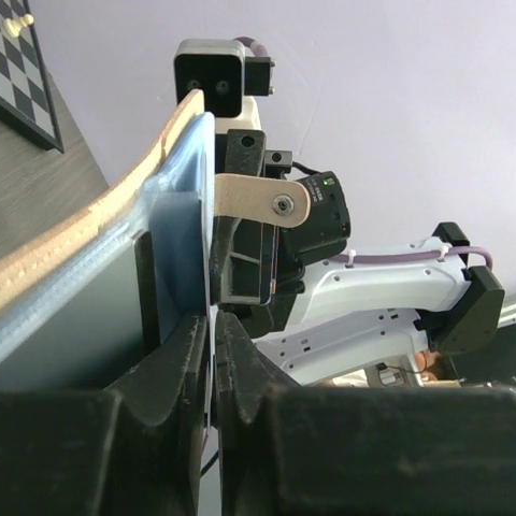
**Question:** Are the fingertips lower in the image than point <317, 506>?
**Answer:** No.

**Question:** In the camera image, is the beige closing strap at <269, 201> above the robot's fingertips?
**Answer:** Yes.

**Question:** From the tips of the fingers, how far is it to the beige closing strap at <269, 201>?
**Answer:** From the fingertips, the distance to the beige closing strap at <269, 201> comes to 7.5 centimeters.

